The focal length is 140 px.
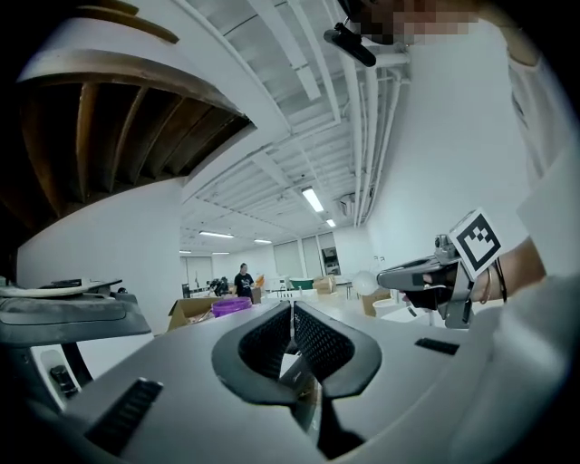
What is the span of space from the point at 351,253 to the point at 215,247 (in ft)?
16.729

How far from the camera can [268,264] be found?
5918 millimetres

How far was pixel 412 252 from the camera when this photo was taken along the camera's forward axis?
1.576 m

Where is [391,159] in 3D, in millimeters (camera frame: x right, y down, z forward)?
(1486, -1077, 1568)

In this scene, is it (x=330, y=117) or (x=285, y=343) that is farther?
(x=330, y=117)

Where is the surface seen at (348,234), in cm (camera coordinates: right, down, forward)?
(224.9, 2.2, 498.9)

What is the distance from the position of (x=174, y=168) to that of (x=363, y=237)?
5.483 m

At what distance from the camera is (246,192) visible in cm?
259.8

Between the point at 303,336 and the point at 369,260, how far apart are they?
5334 millimetres

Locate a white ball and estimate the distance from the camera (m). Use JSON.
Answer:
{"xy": [364, 284], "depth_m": 0.215}

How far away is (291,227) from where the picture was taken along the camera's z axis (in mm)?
5215

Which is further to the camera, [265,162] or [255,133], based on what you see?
[265,162]

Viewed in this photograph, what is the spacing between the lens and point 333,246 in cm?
521.7

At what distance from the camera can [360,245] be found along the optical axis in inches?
187.07

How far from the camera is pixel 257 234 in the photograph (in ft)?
16.368

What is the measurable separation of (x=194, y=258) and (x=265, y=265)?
2.949m

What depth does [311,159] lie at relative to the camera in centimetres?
192.7

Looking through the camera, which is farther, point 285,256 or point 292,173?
point 285,256
